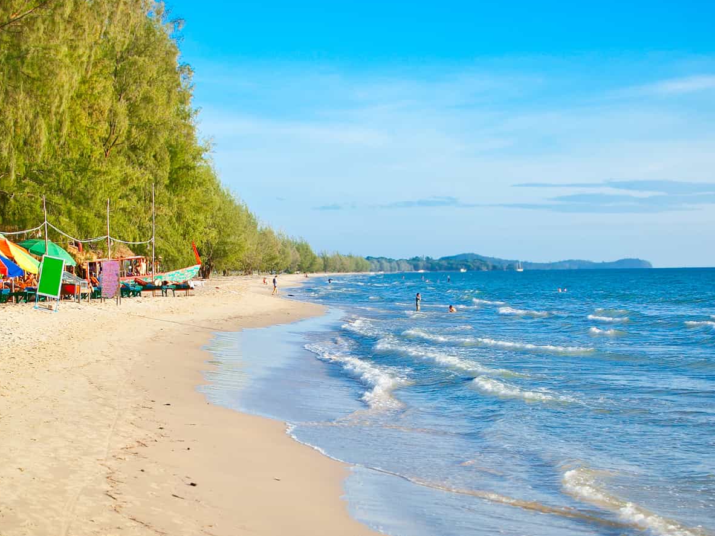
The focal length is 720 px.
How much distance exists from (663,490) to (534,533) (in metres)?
2.05

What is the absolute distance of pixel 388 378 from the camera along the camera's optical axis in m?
14.8

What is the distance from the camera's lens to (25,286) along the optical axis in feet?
86.0

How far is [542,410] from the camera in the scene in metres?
11.6

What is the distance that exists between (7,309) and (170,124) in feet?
60.7

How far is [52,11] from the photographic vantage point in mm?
18977

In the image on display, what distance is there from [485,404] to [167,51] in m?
29.4

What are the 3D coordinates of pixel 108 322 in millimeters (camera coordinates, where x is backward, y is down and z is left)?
(-20662, 1582, 7137)

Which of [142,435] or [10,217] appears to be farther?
[10,217]

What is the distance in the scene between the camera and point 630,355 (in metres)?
19.5

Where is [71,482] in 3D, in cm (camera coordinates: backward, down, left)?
(-594, 177, 235)

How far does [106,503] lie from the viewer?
5.54 metres

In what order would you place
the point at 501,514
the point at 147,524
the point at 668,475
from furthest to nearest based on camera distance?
the point at 668,475
the point at 501,514
the point at 147,524

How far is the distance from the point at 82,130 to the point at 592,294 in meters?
49.8

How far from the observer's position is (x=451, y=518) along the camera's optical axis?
6.33 metres

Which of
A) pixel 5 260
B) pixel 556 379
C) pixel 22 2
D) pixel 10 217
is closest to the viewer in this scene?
pixel 556 379

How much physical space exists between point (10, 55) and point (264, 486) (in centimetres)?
1651

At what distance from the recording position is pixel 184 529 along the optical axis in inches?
207

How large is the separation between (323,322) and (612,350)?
1445cm

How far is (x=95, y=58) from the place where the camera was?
29.1 m

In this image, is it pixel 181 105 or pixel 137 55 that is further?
pixel 181 105

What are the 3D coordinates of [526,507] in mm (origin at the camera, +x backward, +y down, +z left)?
(-6679, 2245, -1579)
